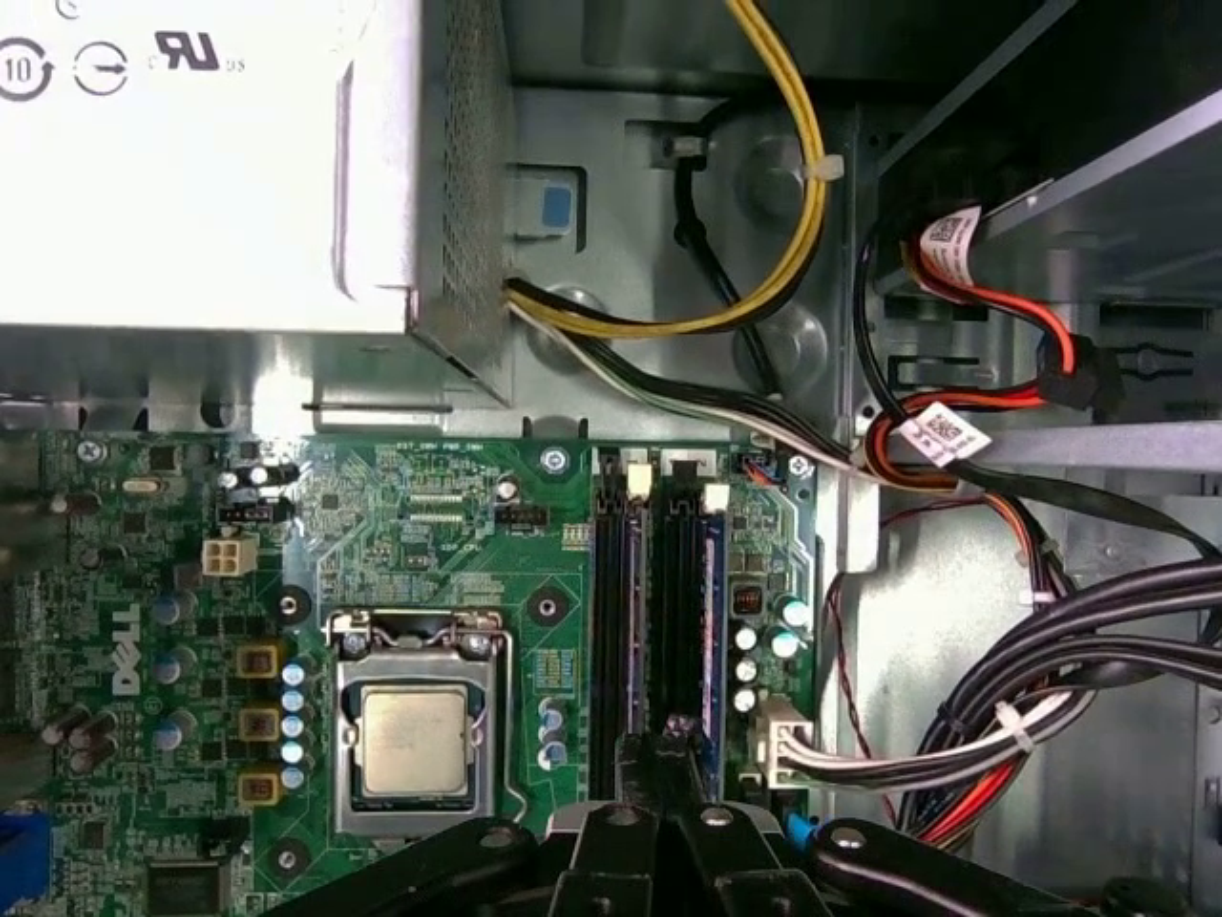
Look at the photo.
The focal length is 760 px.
**Does the square silver processor seen at (413, 746) measure less than 1.3 centimetres from side to side? (Y/N)**
N

**Estimate the camera's range to the green motherboard. Give it in centimeters. Leave out the unit.**
22

**Find the distance between the square silver processor seen at (413, 746) and the green motherboard seen at (298, 654). Give it in centimeters. Leave out the unit.**
4

